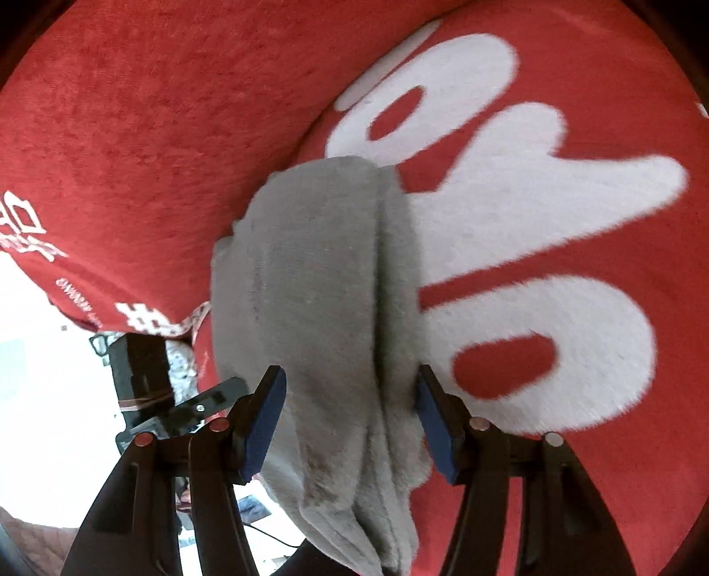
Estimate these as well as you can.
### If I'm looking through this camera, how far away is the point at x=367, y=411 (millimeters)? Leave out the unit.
132

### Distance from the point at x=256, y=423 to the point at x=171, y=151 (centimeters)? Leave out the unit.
20.1

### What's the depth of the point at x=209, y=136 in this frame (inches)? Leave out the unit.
6.2

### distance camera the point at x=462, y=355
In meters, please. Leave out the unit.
0.118

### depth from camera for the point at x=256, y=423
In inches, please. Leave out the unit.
3.2

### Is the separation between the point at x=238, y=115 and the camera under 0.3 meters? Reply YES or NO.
YES.

